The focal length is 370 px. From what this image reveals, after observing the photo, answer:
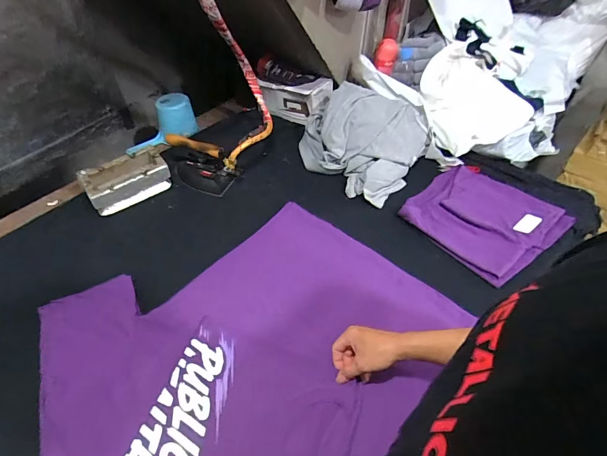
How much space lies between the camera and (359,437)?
582 millimetres

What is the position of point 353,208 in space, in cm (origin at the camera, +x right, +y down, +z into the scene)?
(12.4, -5.1, 95.2)

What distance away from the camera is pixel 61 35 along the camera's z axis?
1.079 metres

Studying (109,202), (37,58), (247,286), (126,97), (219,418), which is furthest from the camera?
(126,97)

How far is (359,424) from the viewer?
23.40 inches

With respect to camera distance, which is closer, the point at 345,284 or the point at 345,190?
the point at 345,284

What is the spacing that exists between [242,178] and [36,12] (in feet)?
2.556

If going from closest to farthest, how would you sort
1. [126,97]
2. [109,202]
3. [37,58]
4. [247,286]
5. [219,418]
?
1. [219,418]
2. [247,286]
3. [109,202]
4. [37,58]
5. [126,97]

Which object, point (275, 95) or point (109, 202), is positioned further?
point (275, 95)

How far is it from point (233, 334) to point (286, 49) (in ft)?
2.879

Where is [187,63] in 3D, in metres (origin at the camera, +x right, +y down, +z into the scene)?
(-0.462, -0.652, 1.405)

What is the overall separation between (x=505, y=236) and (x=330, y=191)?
0.415m

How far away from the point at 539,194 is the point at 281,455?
0.829m

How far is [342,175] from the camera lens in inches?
40.33

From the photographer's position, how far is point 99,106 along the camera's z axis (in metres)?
1.298

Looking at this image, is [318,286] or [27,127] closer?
[318,286]

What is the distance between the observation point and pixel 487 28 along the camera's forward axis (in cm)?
116.8

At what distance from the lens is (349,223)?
922 mm

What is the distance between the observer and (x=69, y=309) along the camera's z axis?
2.362 ft

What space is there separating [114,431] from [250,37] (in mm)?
1117

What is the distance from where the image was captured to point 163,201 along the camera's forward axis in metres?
0.958

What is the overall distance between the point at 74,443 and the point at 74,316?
0.810 feet

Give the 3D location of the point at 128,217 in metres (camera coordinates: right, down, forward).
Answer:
(-0.469, -0.027, 0.933)
